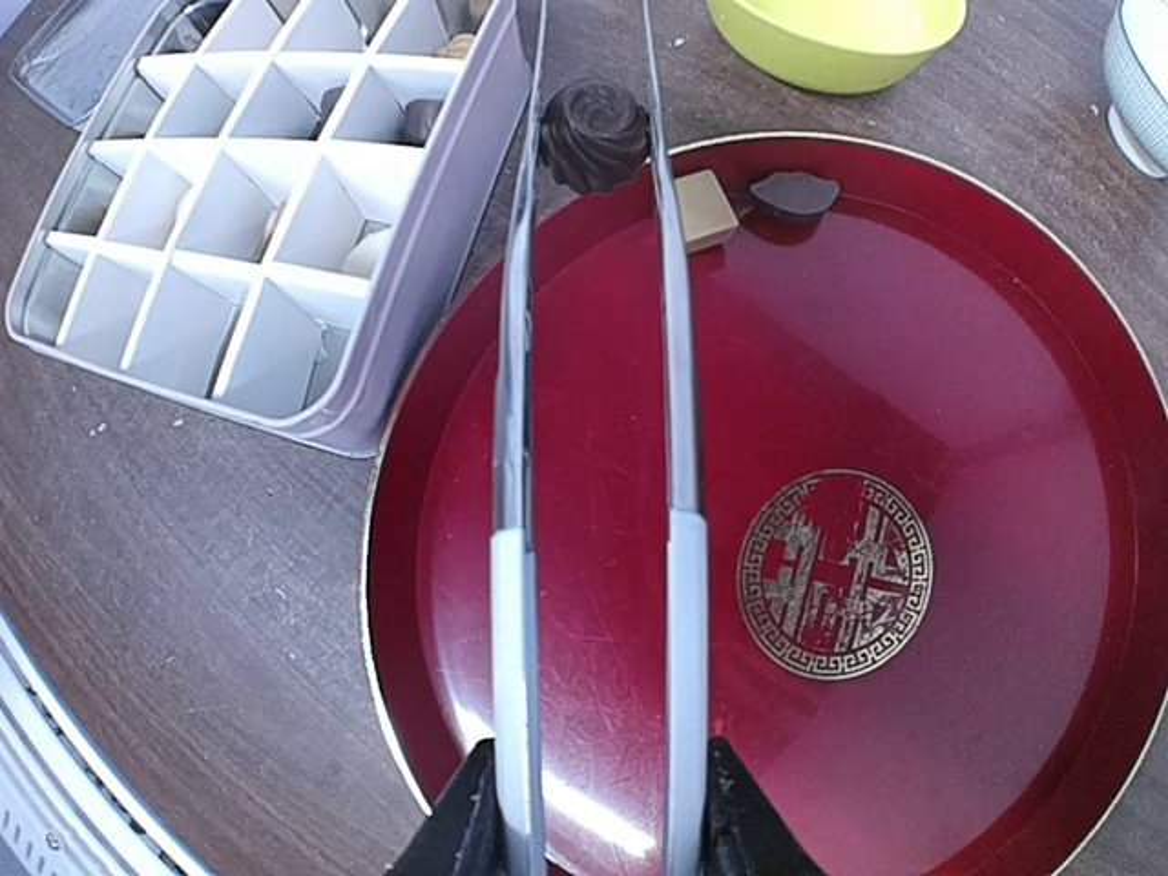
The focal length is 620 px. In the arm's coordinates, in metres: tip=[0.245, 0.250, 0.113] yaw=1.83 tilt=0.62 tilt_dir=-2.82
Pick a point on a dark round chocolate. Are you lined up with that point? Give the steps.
Dark round chocolate: pixel (594, 135)
Spot straight below the gripper: (618, 666)
Gap right in the image ≈ 0.001 m
Gap up in the image ≈ 0.114 m
Image right, in the arm's axes = (cos(yaw), sin(yaw)) = (cos(1.83), sin(1.83)) = (-0.256, 0.967)
Image up, in the arm's axes = (-sin(yaw), cos(yaw)) = (-0.967, -0.256)
Move = gap right * image right + gap up * image up = 0.001 * (-0.256, 0.967) + 0.114 * (-0.967, -0.256) = (-0.110, -0.028) m
Target = tip + move = (0.245, 0.250) + (-0.110, -0.028) = (0.135, 0.222) m
Length of the move = sqrt((-0.110)^2 + (-0.028)^2) = 0.114 m
Lined up (within 0.02 m)? 0.114 >= 0.02, so no
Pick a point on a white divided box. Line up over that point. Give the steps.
White divided box: pixel (185, 256)
Spot straight below the gripper: (618, 666)
Gap right in the image ≈ -0.140 m
Gap up in the image ≈ 0.131 m
Image right, in the arm's axes = (cos(yaw), sin(yaw)) = (cos(1.83), sin(1.83)) = (-0.256, 0.967)
Image up, in the arm's axes = (-sin(yaw), cos(yaw)) = (-0.967, -0.256)
Move = gap right * image right + gap up * image up = -0.140 * (-0.256, 0.967) + 0.131 * (-0.967, -0.256) = (-0.091, -0.169) m
Target = tip + move = (0.245, 0.250) + (-0.091, -0.169) = (0.154, 0.081) m
Length of the move = sqrt((-0.091)^2 + (-0.169)^2) = 0.192 m
Lined up before the move (within 0.02 m)? 0.192 >= 0.02, so no
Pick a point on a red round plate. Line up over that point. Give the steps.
Red round plate: pixel (935, 409)
Spot straight below the gripper: (618, 666)
Gap right in the image ≈ 0.114 m
Gap up in the image ≈ 0.080 m
Image right, in the arm's axes = (cos(yaw), sin(yaw)) = (cos(1.83), sin(1.83)) = (-0.256, 0.967)
Image up, in the arm's axes = (-sin(yaw), cos(yaw)) = (-0.967, -0.256)
Move = gap right * image right + gap up * image up = 0.114 * (-0.256, 0.967) + 0.080 * (-0.967, -0.256) = (-0.107, 0.090) m
Target = tip + move = (0.245, 0.250) + (-0.107, 0.090) = (0.138, 0.340) m
Length of the move = sqrt((-0.107)^2 + 0.090^2) = 0.140 m
Lined up before the move (within 0.02 m)? 0.140 >= 0.02, so no
